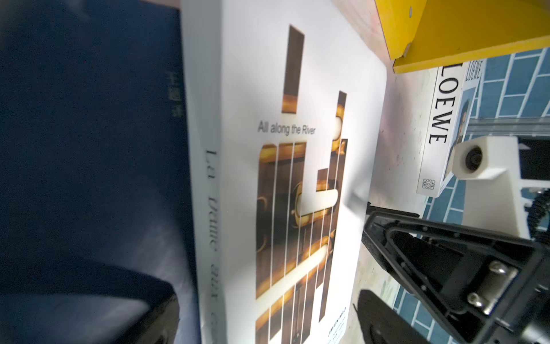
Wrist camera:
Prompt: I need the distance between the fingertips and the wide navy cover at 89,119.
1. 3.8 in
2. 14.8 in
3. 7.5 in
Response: 1

